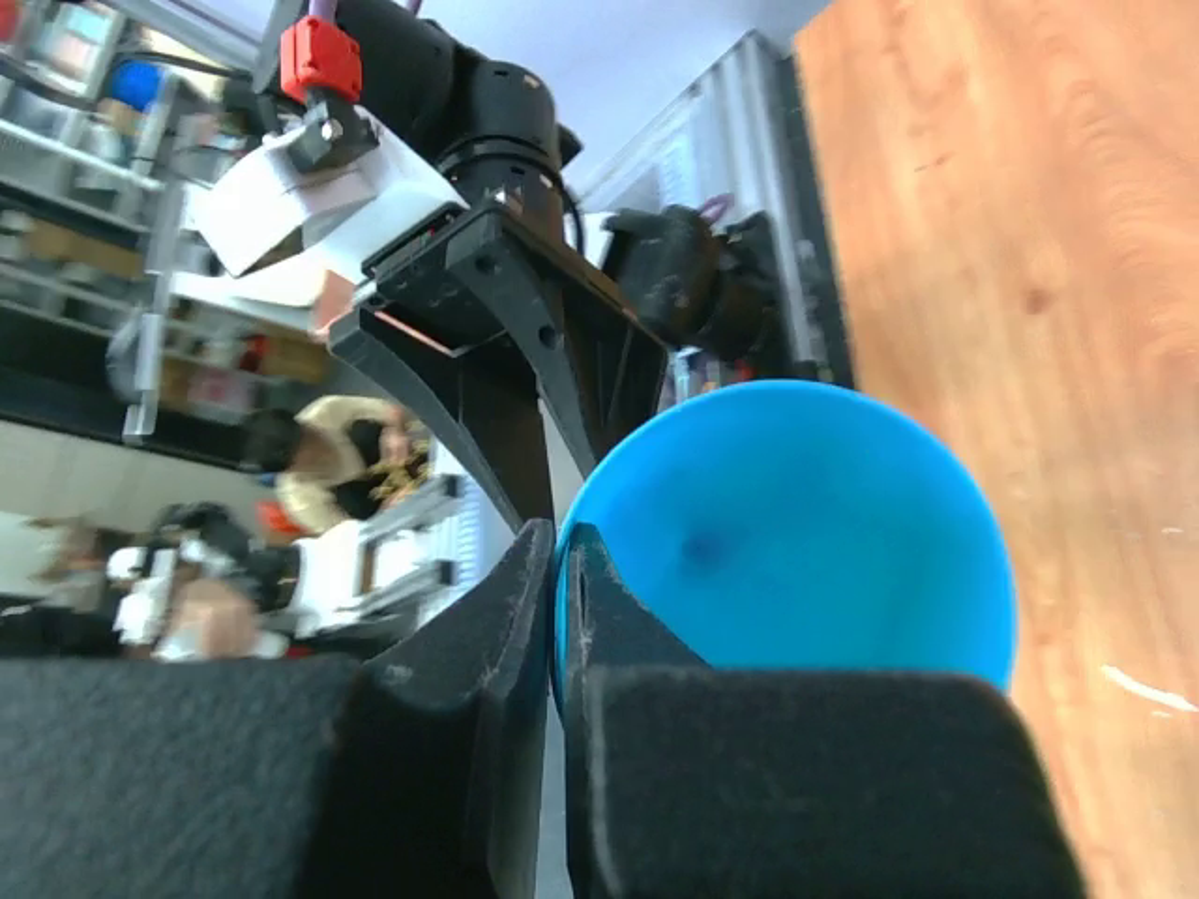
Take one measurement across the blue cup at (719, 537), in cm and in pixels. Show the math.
Physical size ≈ 8.0 cm
Edge pixels: (561, 539), (999, 534)
Size in the image = √((999 - 561)² + (539 - 534)²) = 438 px
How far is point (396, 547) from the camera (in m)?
1.005
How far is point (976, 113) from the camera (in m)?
0.471
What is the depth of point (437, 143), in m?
0.292
